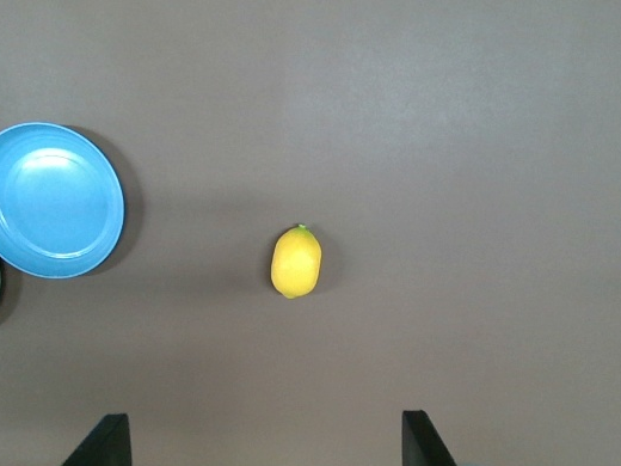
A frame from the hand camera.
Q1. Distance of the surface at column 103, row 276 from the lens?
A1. about 24 in

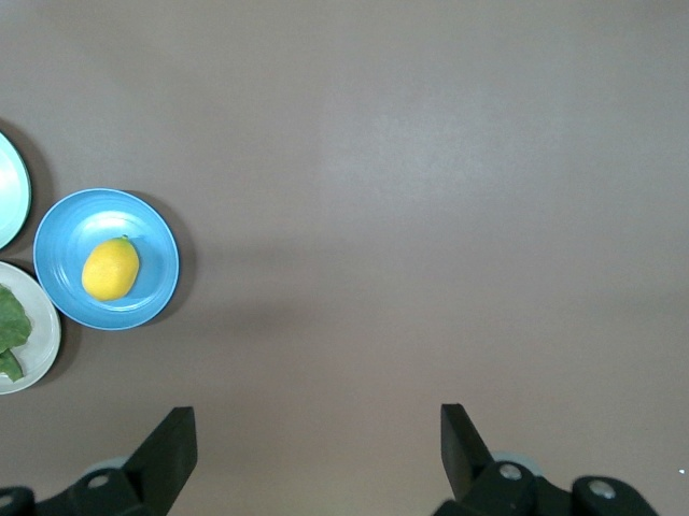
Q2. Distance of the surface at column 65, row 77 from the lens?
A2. about 22 in

